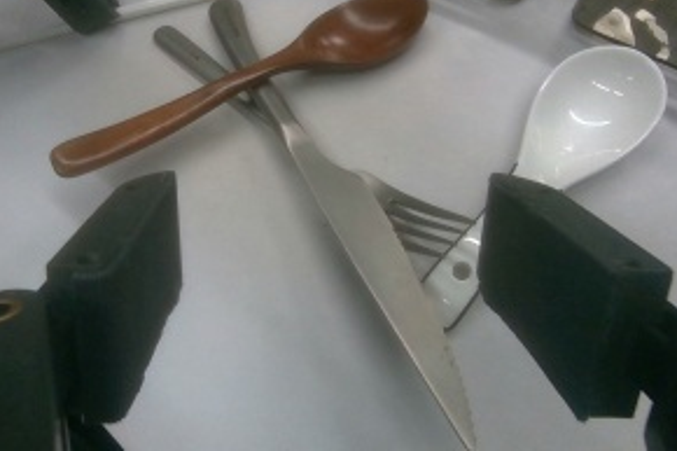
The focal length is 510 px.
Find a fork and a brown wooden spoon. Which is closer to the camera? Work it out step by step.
Fork: at (428, 225), depth: about 19.1 cm
Brown wooden spoon: at (363, 33), depth: about 23.1 cm
Depths: 19.1 < 23.1
Answer: fork
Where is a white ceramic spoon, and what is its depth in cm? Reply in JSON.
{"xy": [598, 103], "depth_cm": 19.9}
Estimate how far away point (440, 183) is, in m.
0.20
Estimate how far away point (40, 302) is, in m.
0.07
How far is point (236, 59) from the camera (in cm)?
24.5
